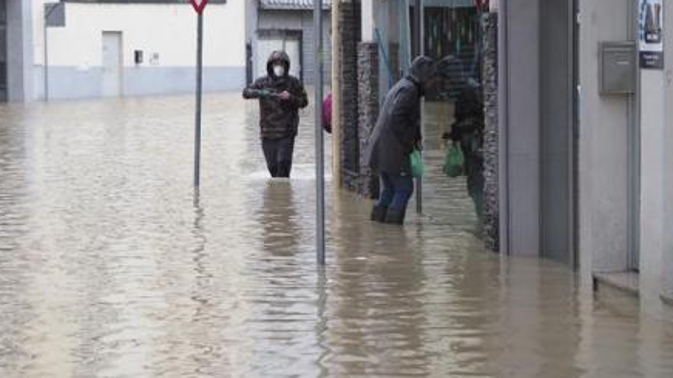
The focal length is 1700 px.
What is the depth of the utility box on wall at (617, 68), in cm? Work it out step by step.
Edges: (617, 41), (617, 95)
Real span ≈ 35.4 cm
Apparent span = 95 − 41 = 54 px
Depth = focal length × real span ÷ apparent span = 1700 × 35.4 ÷ 54 = 1114.4 cm
